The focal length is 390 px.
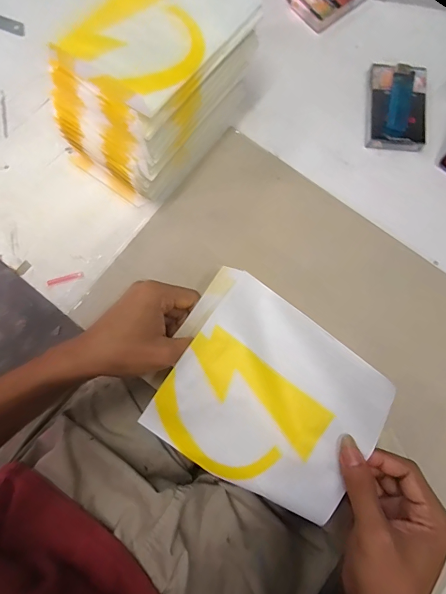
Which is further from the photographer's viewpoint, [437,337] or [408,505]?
[437,337]

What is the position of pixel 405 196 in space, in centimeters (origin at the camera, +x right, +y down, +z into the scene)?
(20.3, -11.2, 43.0)

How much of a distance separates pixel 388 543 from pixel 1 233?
0.458 meters

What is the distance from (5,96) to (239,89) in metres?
0.282

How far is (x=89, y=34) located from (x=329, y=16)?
11.49 inches

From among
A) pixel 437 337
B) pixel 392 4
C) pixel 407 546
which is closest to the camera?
pixel 407 546

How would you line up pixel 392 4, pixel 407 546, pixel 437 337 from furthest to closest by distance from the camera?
pixel 392 4 → pixel 437 337 → pixel 407 546

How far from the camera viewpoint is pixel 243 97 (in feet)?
1.477

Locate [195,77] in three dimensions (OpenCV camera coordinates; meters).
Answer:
(-0.024, -0.196, 0.336)

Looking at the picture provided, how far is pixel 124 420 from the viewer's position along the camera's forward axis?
1.555ft

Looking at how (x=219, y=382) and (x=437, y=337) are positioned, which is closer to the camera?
(x=219, y=382)

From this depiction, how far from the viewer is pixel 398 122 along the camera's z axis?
42.4 centimetres

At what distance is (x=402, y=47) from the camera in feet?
1.523

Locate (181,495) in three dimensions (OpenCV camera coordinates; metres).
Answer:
(-0.046, 0.215, 0.428)

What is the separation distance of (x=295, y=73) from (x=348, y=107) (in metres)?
0.078

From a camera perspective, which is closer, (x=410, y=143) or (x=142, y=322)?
(x=142, y=322)

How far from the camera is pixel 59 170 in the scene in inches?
17.27

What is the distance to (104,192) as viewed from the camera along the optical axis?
1.423 feet

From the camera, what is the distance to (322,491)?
1.043 ft

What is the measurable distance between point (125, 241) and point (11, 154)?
17.8 cm

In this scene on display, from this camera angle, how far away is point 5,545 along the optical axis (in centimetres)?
39.8

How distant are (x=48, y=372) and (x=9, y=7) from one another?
471mm

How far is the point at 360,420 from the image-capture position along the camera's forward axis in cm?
32.7
